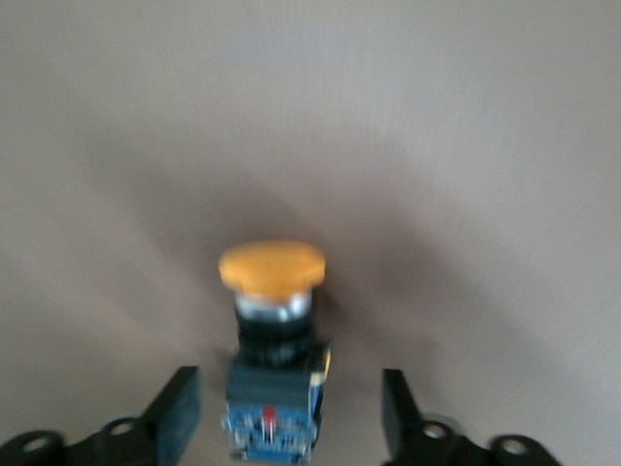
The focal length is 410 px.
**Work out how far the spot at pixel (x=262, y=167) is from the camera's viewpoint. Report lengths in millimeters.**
Around 165mm

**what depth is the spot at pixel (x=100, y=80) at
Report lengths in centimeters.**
Around 16.8cm

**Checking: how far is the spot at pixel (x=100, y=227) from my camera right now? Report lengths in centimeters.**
Around 17.8cm

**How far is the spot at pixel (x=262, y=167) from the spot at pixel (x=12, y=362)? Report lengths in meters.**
Around 0.155m

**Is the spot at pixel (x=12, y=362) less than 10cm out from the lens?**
No

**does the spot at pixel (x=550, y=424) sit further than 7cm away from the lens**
Yes

